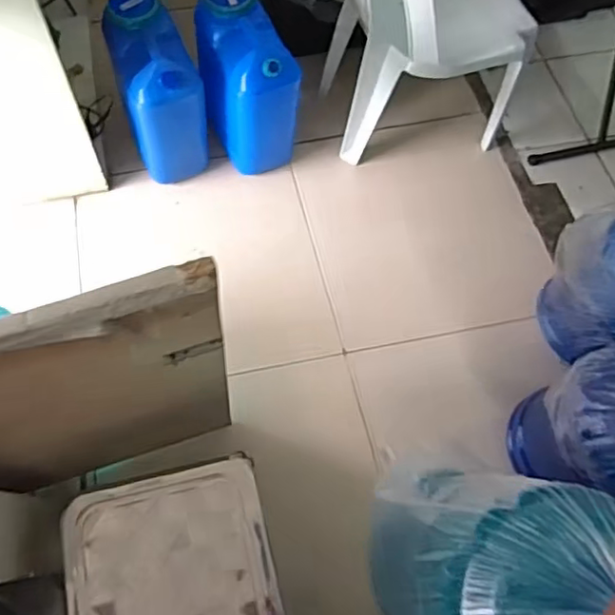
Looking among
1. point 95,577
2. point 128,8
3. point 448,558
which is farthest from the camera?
point 128,8

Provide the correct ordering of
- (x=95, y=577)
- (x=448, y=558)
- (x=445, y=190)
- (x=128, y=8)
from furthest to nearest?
(x=445, y=190), (x=128, y=8), (x=95, y=577), (x=448, y=558)

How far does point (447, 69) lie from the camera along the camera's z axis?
1.191 metres

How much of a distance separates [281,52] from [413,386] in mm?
836

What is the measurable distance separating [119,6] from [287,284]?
77.1cm

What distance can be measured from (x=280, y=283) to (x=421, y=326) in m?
0.350

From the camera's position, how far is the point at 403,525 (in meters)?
0.767

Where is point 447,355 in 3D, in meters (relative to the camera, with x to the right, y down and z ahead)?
(0.313, 0.094, 1.507)

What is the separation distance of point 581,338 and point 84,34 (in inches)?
55.71

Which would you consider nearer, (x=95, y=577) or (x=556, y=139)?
(x=95, y=577)

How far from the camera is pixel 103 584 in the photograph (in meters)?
0.833

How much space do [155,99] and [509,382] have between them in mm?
1005

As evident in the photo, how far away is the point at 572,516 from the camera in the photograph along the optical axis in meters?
0.663

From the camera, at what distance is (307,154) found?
153.8 centimetres

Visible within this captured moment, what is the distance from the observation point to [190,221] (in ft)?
4.790

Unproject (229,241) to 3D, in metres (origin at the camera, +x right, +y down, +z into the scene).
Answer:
(-0.206, -0.176, 1.493)

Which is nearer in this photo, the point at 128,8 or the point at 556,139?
the point at 128,8

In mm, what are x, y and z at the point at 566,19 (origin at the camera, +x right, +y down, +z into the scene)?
(752, -862, 1754)

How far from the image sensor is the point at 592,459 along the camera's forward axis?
1.062m

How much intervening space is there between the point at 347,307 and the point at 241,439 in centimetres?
39.8

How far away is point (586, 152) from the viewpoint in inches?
62.73

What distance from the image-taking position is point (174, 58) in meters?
1.175
